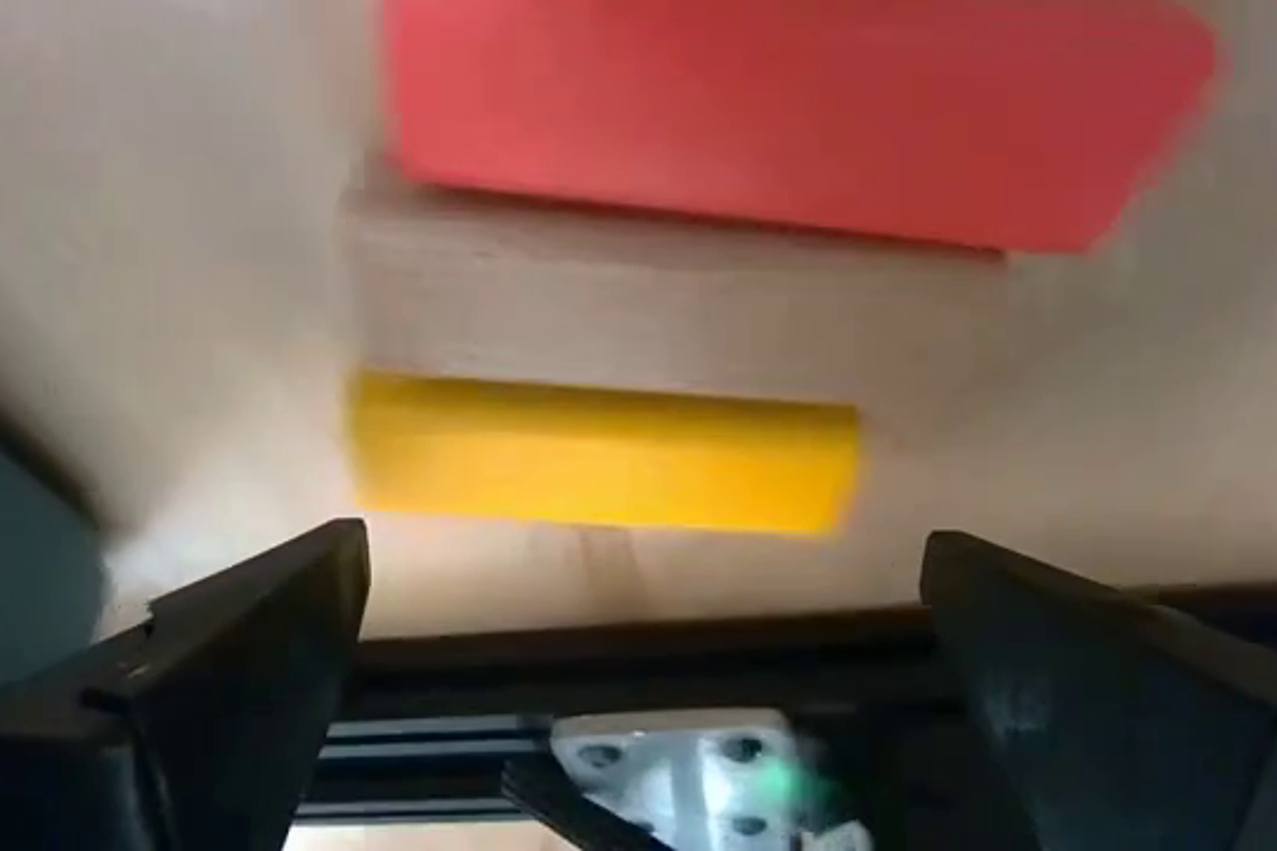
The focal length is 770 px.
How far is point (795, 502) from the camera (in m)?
0.119
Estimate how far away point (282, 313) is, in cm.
11.4
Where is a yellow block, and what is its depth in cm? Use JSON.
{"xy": [474, 447], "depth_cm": 11.3}
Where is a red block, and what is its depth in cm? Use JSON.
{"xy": [961, 121], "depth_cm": 7.5}
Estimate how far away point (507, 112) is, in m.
0.076
